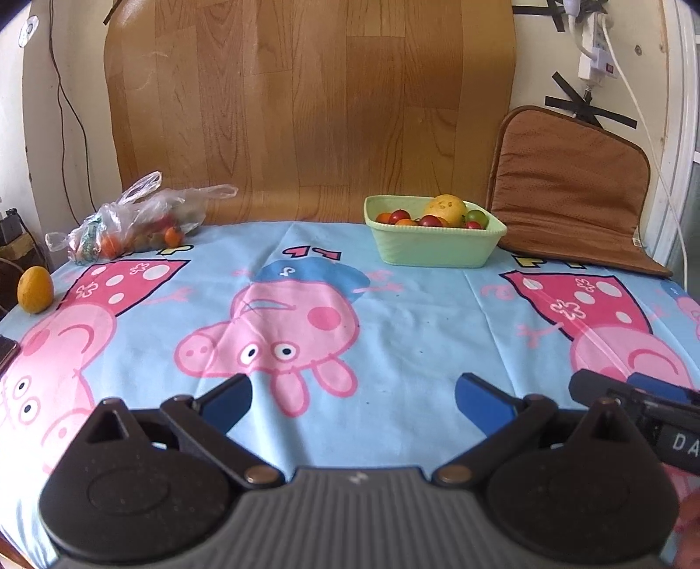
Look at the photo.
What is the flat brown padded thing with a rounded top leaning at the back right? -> It looks like a brown fabric seat cushion.
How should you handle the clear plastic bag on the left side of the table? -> Gently, without tearing it or squashing the contents.
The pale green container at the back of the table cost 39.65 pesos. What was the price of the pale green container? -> The pale green container cost 39.65 pesos.
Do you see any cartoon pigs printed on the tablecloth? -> Yes, several pink ones.
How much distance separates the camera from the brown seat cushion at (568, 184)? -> The camera is separated from the brown seat cushion at (568, 184) by 47.5 cm.
